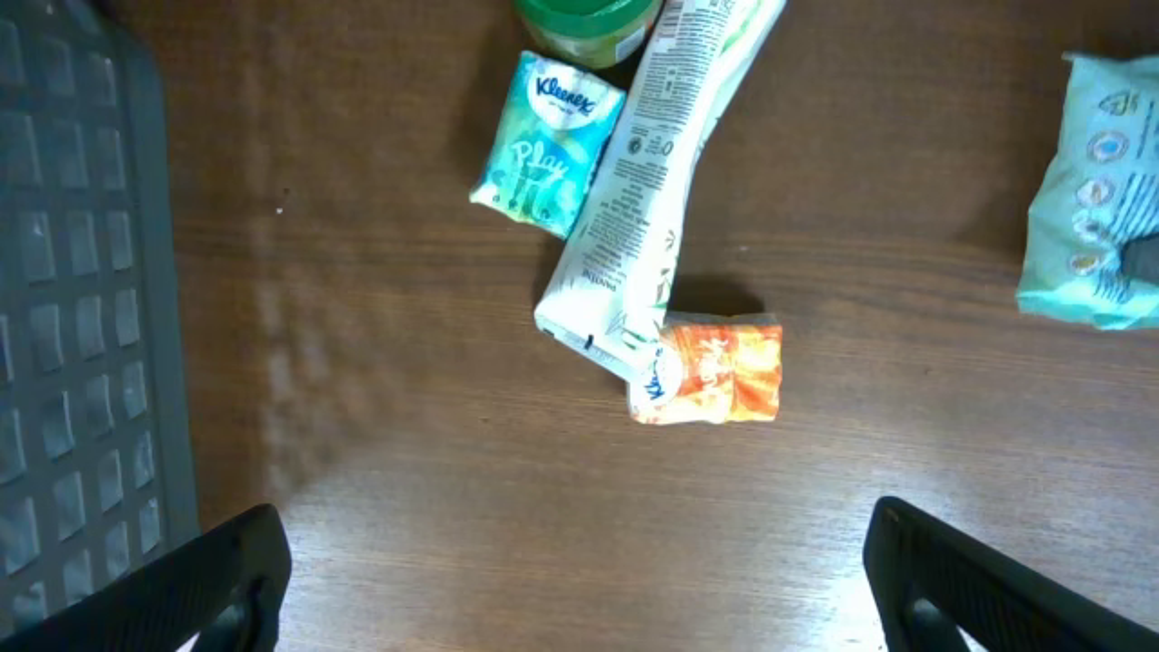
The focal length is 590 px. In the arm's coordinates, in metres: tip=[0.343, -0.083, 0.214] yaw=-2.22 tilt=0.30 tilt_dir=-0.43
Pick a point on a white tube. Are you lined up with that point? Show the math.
White tube: pixel (602, 306)
Where the gripper would land: (607, 335)
Gap right in the picture: about -0.002 m
Gap up in the picture: about 0.013 m
Picture right, in the arm's axes = (cos(yaw), sin(yaw)) = (cos(-2.22), sin(-2.22)) = (-0.605, -0.797)
Picture up, in the arm's axes = (-sin(yaw), cos(yaw)) = (0.797, -0.605)
Move = gap right * picture right + gap up * picture up = -0.002 * (-0.605, -0.797) + 0.013 * (0.797, -0.605) = (0.012, -0.006) m
Goal = tip + move = (0.343, -0.083) + (0.012, -0.006) = (0.355, -0.089) m
Length of the move = sqrt(0.012^2 + (-0.006)^2) = 0.013 m
Lined up (within 0.02 m)? 0.013 < 0.02, so yes
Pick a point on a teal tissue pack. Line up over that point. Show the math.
Teal tissue pack: pixel (562, 111)
Where the gripper would land: (607, 335)
Gap right in the picture: about -0.022 m
Gap up in the picture: about 0.103 m
Picture right, in the arm's axes = (cos(yaw), sin(yaw)) = (cos(-2.22), sin(-2.22)) = (-0.605, -0.797)
Picture up, in the arm's axes = (-sin(yaw), cos(yaw)) = (0.797, -0.605)
Move = gap right * picture right + gap up * picture up = -0.022 * (-0.605, -0.797) + 0.103 * (0.797, -0.605) = (0.095, -0.045) m
Goal = tip + move = (0.343, -0.083) + (0.095, -0.045) = (0.438, -0.128) m
Length of the move = sqrt(0.095^2 + (-0.045)^2) = 0.105 m
Already lined up (within 0.02 m)? 0.105 >= 0.02, so no
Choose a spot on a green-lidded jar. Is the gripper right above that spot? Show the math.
Green-lidded jar: pixel (593, 29)
Where the gripper would land: (607, 335)
Gap right in the picture: about -0.006 m
Gap up in the picture: about 0.126 m
Picture right, in the arm's axes = (cos(yaw), sin(yaw)) = (cos(-2.22), sin(-2.22)) = (-0.605, -0.797)
Picture up, in the arm's axes = (-sin(yaw), cos(yaw)) = (0.797, -0.605)
Move = gap right * picture right + gap up * picture up = -0.006 * (-0.605, -0.797) + 0.126 * (0.797, -0.605) = (0.104, -0.071) m
Goal = tip + move = (0.343, -0.083) + (0.104, -0.071) = (0.447, -0.154) m
Length of the move = sqrt(0.104^2 + (-0.071)^2) = 0.126 m
Lined up (within 0.02 m)? 0.126 >= 0.02, so no
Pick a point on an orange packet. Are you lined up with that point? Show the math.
Orange packet: pixel (710, 383)
Where the gripper would land: (607, 335)
Gap right in the picture: about 0.052 m
Gap up in the picture: about -0.025 m
Picture right, in the arm's axes = (cos(yaw), sin(yaw)) = (cos(-2.22), sin(-2.22)) = (-0.605, -0.797)
Picture up, in the arm's axes = (-sin(yaw), cos(yaw)) = (0.797, -0.605)
Move = gap right * picture right + gap up * picture up = 0.052 * (-0.605, -0.797) + (-0.025) * (0.797, -0.605) = (-0.051, -0.026) m
Goal = tip + move = (0.343, -0.083) + (-0.051, -0.026) = (0.292, -0.109) m
Length of the move = sqrt((-0.051)^2 + (-0.026)^2) = 0.057 m
Lined up (within 0.02 m)? 0.057 >= 0.02, so no
